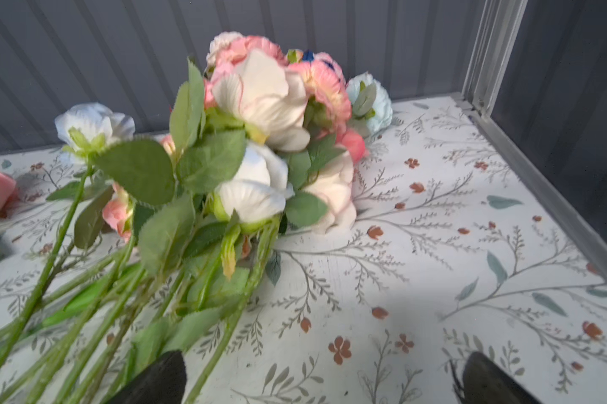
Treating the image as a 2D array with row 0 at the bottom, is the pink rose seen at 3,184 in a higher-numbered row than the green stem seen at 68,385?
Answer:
Yes
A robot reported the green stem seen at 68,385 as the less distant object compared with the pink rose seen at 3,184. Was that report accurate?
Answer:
Yes
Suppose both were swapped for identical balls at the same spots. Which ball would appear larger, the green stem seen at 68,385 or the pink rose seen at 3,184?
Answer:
The green stem
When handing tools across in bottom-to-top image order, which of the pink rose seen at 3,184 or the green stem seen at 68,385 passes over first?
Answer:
The green stem
